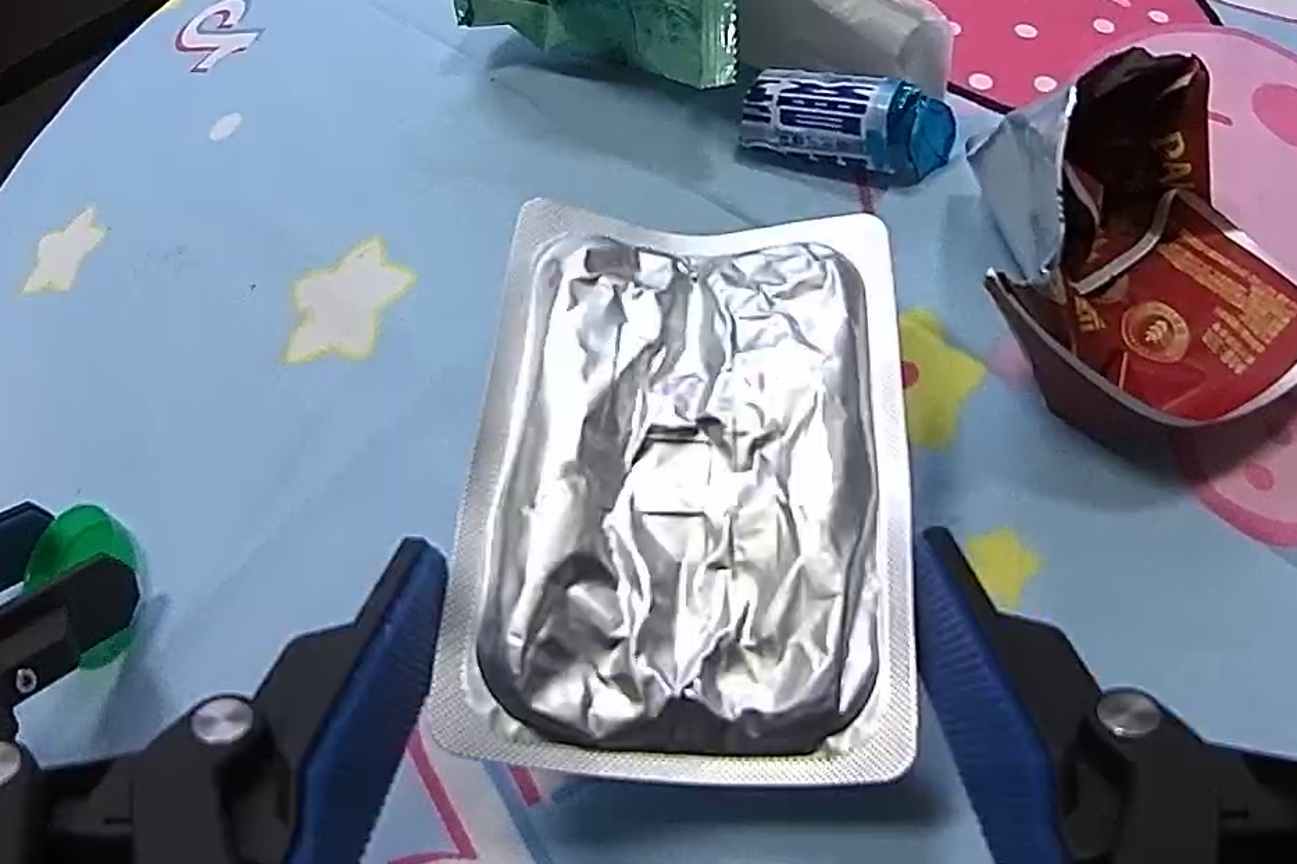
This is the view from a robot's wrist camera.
Query: From the camera's view, which side of the flat silver foil pack faces away from the torn red packet near (1160, 295), right or left, so a sideways reach there won't hit the torn red packet near (1160, 295)?
Result: Left
Query: Would a gripper entering from the right border of the photo reach the torn red packet near (1160, 295) sooner than one entering from the left border?
Result: Yes
